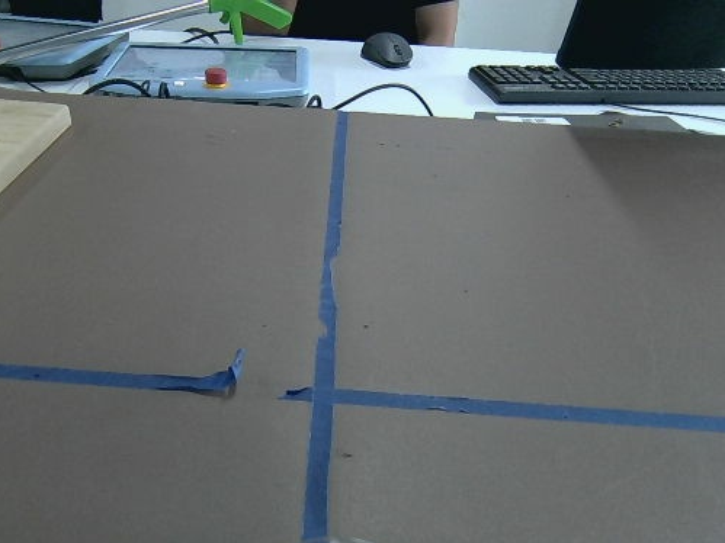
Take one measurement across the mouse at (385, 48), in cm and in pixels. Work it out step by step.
Real size ≈ 8.4 cm
Endpoints: (365, 42), (411, 57)
Size in the image = √((411 − 365)² + (57 − 42)²) = 48 px
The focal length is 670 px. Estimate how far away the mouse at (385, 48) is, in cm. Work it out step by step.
Distance = focal length × real size ÷ size in the image = 670 × 8.4 ÷ 48 = 117.2 cm
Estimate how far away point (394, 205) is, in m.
0.482
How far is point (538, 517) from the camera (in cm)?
26.7
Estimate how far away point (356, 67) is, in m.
1.104
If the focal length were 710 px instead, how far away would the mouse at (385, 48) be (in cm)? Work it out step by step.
Distance = focal length × real size ÷ size in the image = 710 × 8.4 ÷ 48 = 124.2 cm
